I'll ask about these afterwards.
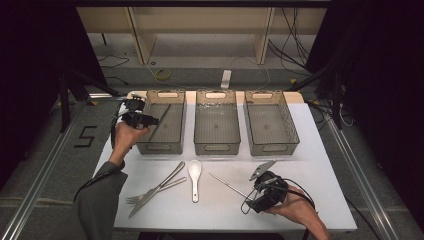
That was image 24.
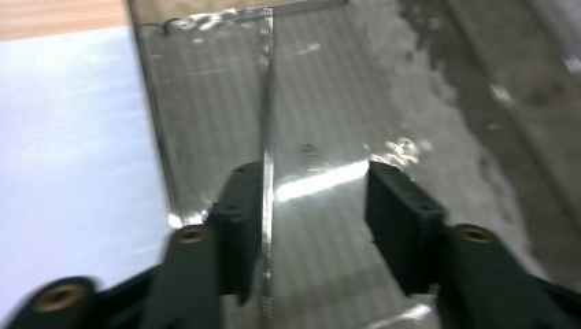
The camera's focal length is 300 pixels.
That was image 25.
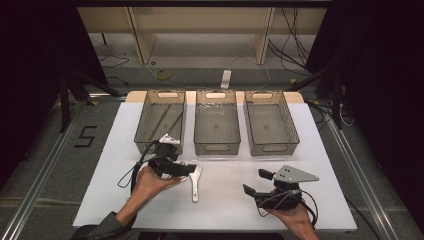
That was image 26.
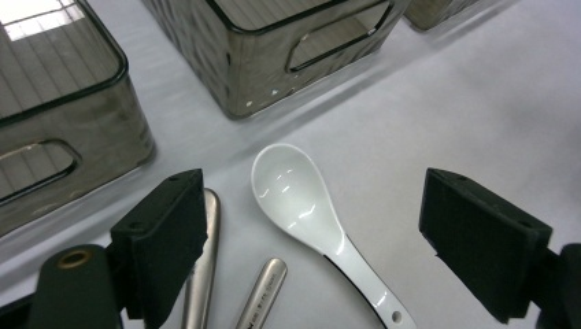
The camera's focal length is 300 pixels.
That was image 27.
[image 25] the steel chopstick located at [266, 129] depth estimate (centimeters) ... 19.9
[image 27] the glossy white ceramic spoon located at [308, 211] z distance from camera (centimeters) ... 18.3
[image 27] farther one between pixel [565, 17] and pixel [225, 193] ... pixel [565, 17]
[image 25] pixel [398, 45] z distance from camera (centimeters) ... 19.8
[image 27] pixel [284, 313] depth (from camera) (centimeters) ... 15.9
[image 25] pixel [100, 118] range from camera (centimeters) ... 19.1
